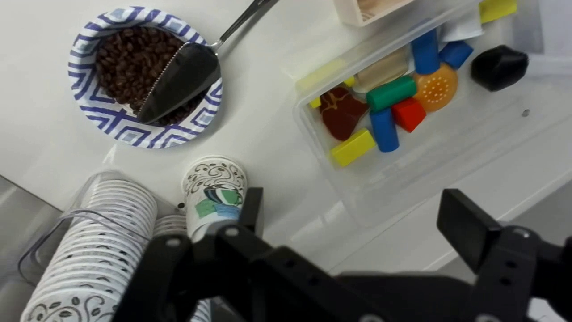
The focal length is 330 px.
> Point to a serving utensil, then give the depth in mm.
column 185, row 80, 346 millimeters
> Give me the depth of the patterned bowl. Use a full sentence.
Relative to the camera, the patterned bowl sits at a depth of 338 millimeters.
